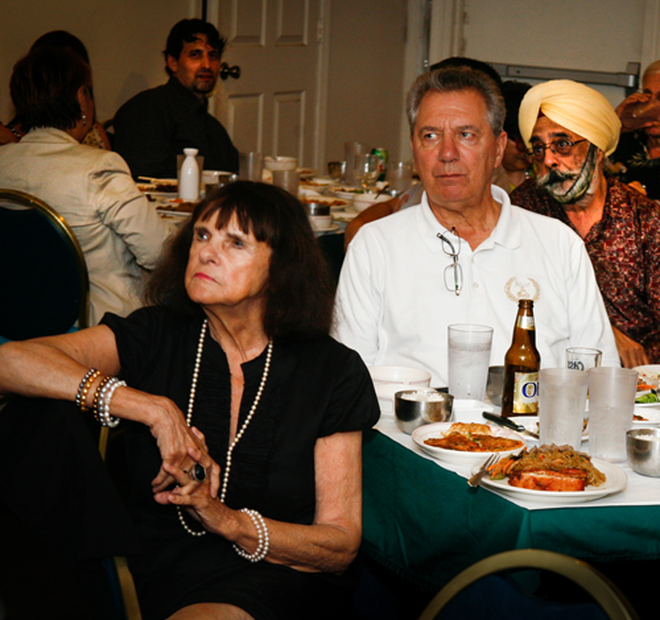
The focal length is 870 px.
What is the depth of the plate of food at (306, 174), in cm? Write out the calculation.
Opposite edges: (296, 170), (315, 170)
Real size: about 11.9 cm
Size in the image = 315 - 296 = 19 px
Depth = focal length * real size / size in the image = 870 * 11.9 / 19 = 544.9 cm
